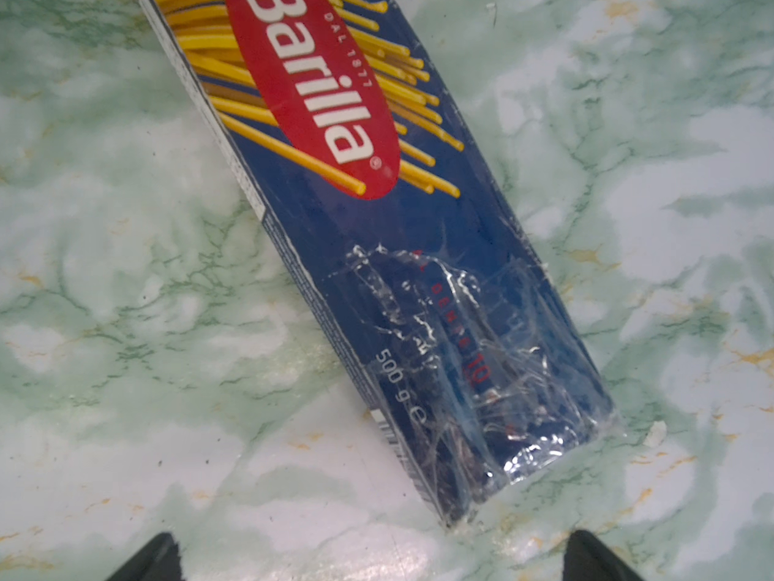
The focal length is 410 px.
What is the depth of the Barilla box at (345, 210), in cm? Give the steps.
Physical span ≈ 6.9 cm
Edge pixels: (277, 249), (472, 140)
Span in the image = √((472 - 277)² + (249 - 140)²) = 223 px
Distance = focal length × physical span / span in the image = 410 × 6.9 / 223 = 12.7 cm
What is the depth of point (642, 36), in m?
0.165
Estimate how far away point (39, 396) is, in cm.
15.6
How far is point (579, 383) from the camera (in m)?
0.120
